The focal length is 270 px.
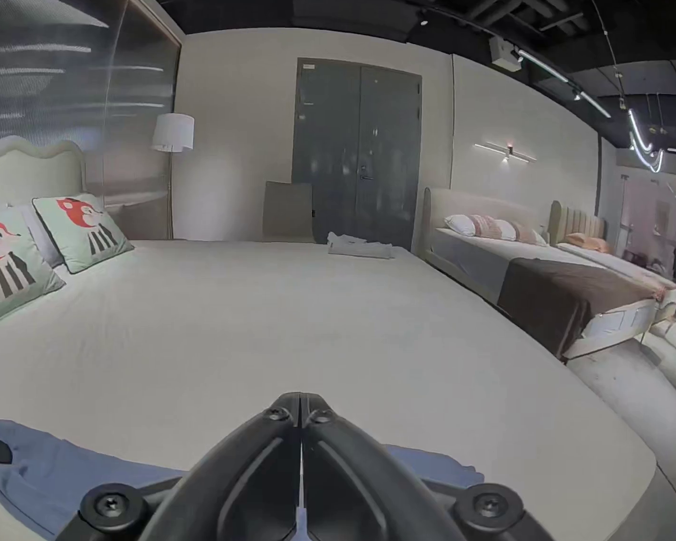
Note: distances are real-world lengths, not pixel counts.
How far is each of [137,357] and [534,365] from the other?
79.3cm

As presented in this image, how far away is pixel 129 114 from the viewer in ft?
5.081

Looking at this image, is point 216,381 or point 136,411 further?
point 216,381

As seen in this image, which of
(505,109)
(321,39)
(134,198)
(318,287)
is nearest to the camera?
(318,287)

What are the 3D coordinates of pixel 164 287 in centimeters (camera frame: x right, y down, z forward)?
(-50.3, 4.8, 67.8)

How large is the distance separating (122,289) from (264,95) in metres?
2.682

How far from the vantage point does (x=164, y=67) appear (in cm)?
188.8

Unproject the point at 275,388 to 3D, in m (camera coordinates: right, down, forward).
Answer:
(-0.091, 0.177, 0.370)

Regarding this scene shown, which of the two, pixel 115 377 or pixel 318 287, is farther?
pixel 318 287

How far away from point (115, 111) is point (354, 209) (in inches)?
100.03

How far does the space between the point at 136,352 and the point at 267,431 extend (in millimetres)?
469

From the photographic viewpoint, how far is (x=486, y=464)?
25.1 cm

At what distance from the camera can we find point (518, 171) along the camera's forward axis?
3.098 meters

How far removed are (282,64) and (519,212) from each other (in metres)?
3.422

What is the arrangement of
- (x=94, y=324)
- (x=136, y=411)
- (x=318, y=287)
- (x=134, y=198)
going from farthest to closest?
(x=134, y=198) → (x=318, y=287) → (x=94, y=324) → (x=136, y=411)

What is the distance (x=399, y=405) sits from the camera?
36.1cm

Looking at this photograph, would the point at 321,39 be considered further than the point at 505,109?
No

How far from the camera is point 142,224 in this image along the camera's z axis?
2.027m

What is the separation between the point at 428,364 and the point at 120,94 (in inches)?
101.99

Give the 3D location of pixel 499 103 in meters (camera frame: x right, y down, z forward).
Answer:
(2.238, -2.229, 2.796)

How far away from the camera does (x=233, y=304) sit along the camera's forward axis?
0.631 m

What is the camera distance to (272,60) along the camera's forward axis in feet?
7.671

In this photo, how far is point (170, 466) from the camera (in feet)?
0.680
